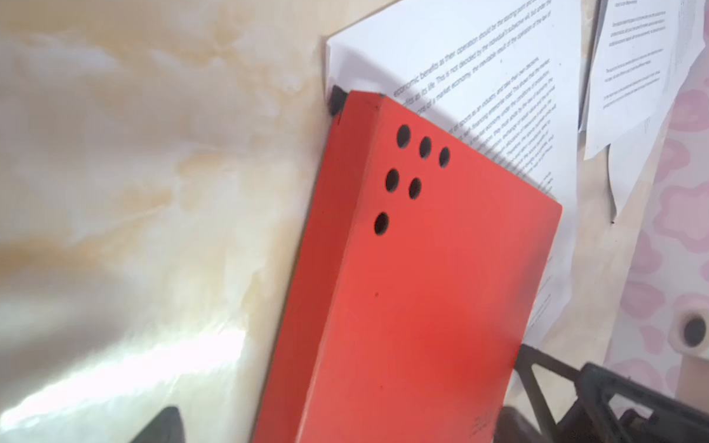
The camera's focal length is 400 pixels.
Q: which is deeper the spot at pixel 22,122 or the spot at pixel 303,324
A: the spot at pixel 303,324
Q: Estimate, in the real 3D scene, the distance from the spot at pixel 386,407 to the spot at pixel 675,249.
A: ~591 mm
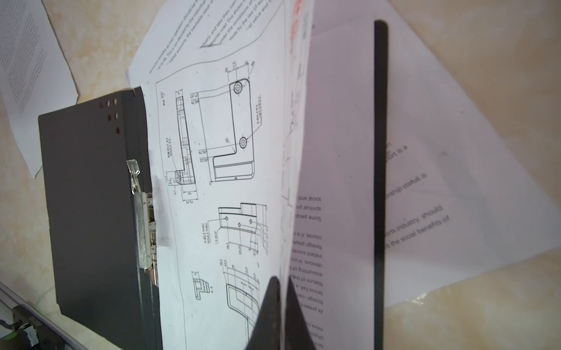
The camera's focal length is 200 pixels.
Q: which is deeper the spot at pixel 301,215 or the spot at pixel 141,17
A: the spot at pixel 141,17
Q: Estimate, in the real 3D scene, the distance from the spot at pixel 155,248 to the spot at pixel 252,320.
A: ~124 mm
